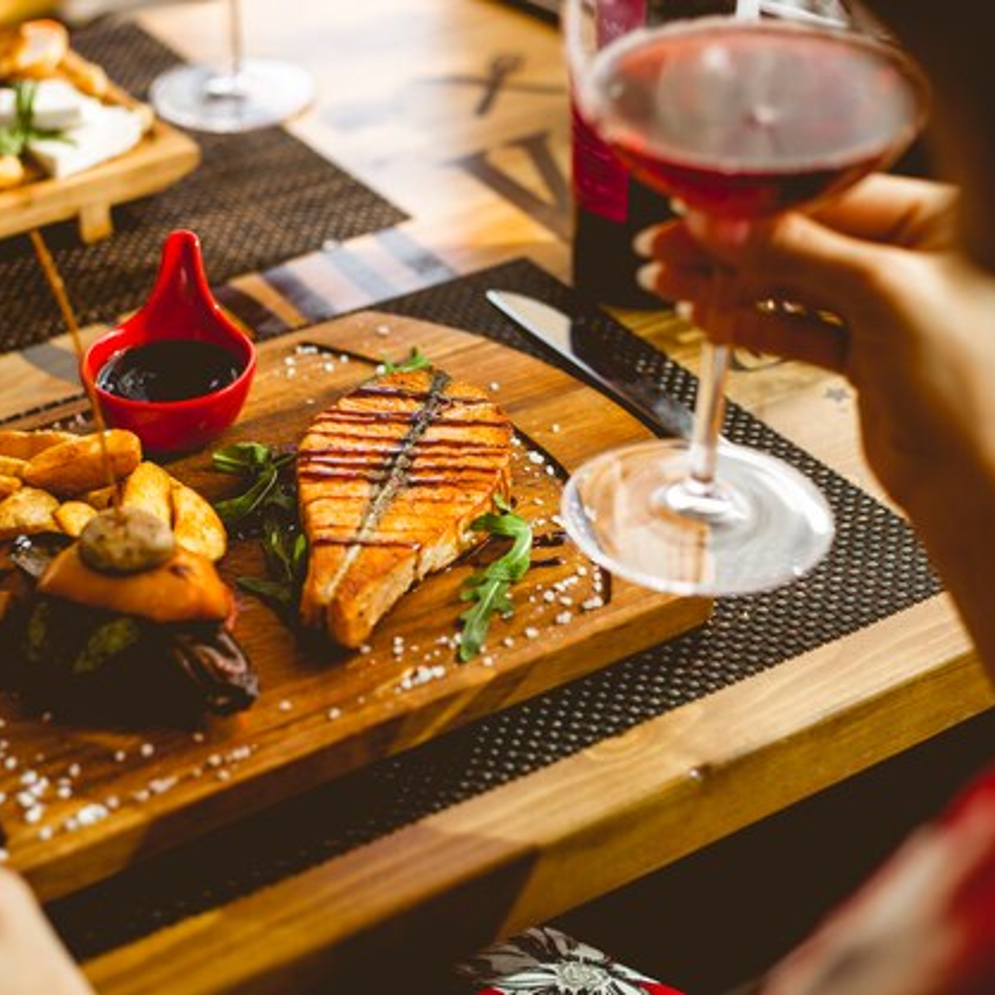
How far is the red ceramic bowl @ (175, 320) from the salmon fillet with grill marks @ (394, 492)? 16.2 centimetres
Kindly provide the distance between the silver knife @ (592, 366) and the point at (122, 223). 35.0 centimetres
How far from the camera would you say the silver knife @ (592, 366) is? 119.8 centimetres
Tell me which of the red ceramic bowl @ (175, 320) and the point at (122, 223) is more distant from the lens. The point at (122, 223)
